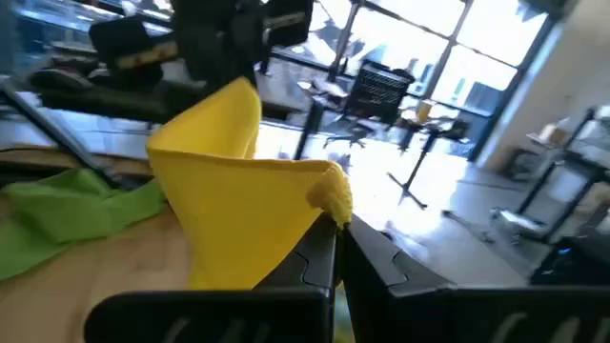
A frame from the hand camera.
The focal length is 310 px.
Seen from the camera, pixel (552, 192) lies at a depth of 131.9 inches.
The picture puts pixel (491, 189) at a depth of 179.9 inches.
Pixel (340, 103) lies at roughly 109.2 inches from the camera.
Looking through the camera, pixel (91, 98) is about 31.3 inches away.
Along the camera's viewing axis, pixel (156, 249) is 19.9 inches out.
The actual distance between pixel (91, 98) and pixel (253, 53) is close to 29.1 inches.
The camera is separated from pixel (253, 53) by 10.7 inches.
